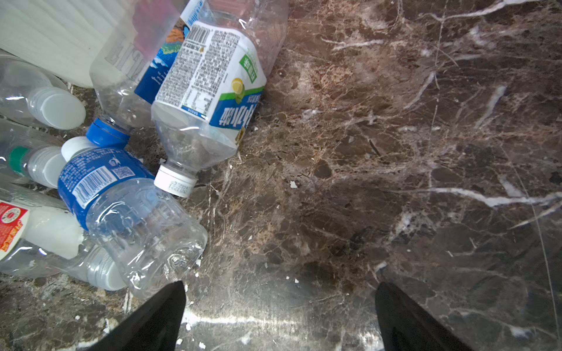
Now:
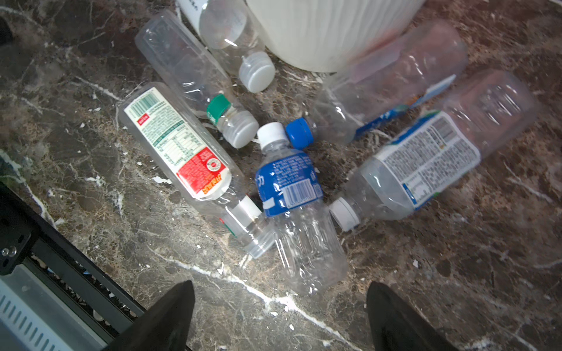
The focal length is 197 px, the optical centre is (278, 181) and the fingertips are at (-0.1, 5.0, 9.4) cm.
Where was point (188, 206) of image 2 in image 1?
[55, 280]
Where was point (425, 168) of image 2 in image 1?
[196, 78]
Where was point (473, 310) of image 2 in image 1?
[375, 192]
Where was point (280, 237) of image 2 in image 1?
[101, 246]
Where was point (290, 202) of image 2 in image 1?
[83, 201]
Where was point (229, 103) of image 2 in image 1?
[28, 149]
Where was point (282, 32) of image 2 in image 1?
[45, 57]
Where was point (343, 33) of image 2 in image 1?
[83, 23]
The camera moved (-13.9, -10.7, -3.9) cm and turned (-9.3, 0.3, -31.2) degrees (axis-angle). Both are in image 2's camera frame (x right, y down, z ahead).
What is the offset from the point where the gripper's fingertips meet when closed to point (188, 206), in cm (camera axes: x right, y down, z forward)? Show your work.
Match in image 1: (55, 280)
Lens distortion: small
Without the rotation = (55, 280) rotated by (9.3, -0.3, 31.2) degrees = (46, 120)
Parallax in x = 46 − 188 = -142 px
Pixels from centre = 46 − 278 = -232 px
Depth = (focal length × move right − pixels from centre × move ahead) ÷ parallax = (197 × (-13.9) − (-232) × (-3.9)) ÷ (-142) = (-2738.3 − 904.8) ÷ (-142) = -3643.1 ÷ (-142) = 25.7 cm
Right of the camera ≈ -11.7 cm
Down from the camera ≈ 3.0 cm
Offset = (right, down, depth) − fingertips = (-11.7, 3.0, 25.7) − (-0.1, 5.0, 9.4) = (-11.6, -2.0, 16.3) cm
If I closed now, would that point be between the fingertips? no
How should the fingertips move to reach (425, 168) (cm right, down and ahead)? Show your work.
Match in image 1: (196, 78)
Lens distortion: small
Without the rotation = (196, 78) rotated by (9.3, -0.3, 31.2) degrees = (267, 1)
Parallax in y = 1 − 168 = -167 px
Pixels from centre = 1 − 181 = -180 px
Depth = (focal length × move down − pixels from centre × move ahead) ÷ parallax = (197 × (-10.7) − (-180) × (-3.9)) ÷ (-167) = (-2107.9 − 702) ÷ (-167) = -2809.9 ÷ (-167) = 16.8 cm
Right of the camera = (x − centre x) × depth ÷ focal length = (425 − 278) × 16.8 ÷ 197 = 12.5 cm
Down from the camera = (y − centre y) × depth ÷ focal length = (168 − 181) × 16.8 ÷ 197 = -1.1 cm
Offset = (right, down, depth) − fingertips = (12.5, -1.1, 16.8) − (-0.1, 5.0, 9.4) = (12.6, -6.1, 7.4) cm
If I closed now, would that point be between the fingertips? no
